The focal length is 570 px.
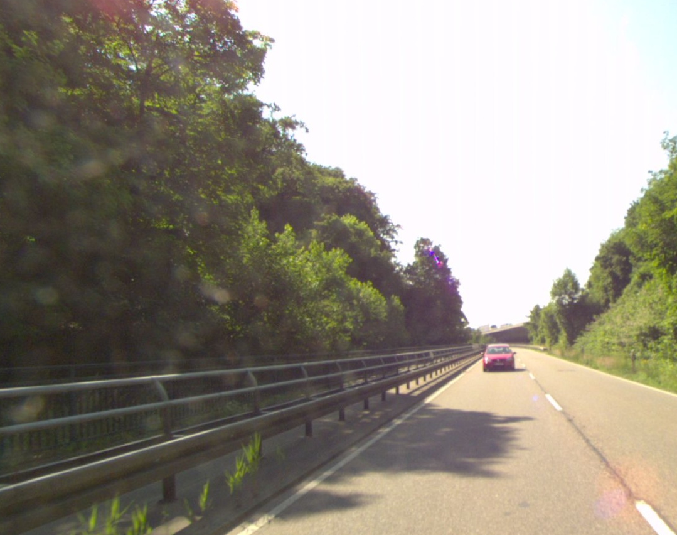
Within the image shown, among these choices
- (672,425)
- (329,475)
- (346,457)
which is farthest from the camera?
(672,425)

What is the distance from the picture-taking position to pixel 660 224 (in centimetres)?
1947

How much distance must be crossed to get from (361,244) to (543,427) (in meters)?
60.0

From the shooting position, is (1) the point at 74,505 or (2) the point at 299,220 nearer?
(1) the point at 74,505

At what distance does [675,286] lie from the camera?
20.2m

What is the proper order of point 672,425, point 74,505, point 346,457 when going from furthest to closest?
point 672,425
point 346,457
point 74,505

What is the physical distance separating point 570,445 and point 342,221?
2365 inches

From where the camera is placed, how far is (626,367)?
21.4 meters

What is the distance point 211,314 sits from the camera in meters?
25.6

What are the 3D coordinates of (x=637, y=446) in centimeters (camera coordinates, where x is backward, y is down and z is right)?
(-761, 267, 451)

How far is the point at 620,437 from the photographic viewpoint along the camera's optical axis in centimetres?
853

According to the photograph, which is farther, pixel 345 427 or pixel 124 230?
pixel 124 230

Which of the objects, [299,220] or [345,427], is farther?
[299,220]

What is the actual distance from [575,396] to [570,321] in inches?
1501

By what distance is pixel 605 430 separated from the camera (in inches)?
367

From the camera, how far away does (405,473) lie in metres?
7.42

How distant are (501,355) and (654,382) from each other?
12.8 meters

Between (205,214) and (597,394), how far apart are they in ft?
43.3

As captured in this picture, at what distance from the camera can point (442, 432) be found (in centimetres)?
1047

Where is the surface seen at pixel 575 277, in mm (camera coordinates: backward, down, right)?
(-50910, 549, 22422)

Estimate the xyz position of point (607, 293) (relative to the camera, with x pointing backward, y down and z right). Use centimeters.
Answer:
(-4956, 203, 2527)

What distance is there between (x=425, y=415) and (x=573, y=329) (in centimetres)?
4185

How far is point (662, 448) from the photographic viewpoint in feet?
24.3
